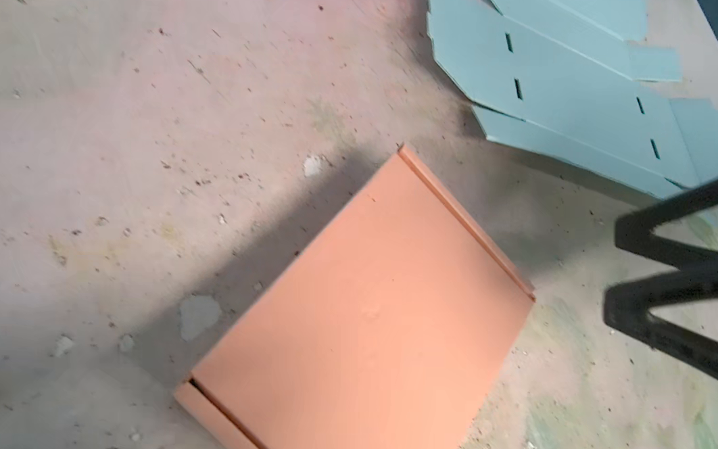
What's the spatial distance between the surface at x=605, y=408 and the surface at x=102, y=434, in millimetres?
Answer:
About 293 mm.
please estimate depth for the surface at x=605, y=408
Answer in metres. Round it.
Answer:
Approximately 0.29 m.
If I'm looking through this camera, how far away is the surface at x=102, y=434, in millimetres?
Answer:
It's 170 mm away.
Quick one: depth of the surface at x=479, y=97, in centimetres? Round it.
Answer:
I'd say 32 cm.
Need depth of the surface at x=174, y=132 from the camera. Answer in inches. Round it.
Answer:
I'd say 9 in.
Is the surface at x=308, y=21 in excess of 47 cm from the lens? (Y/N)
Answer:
N.
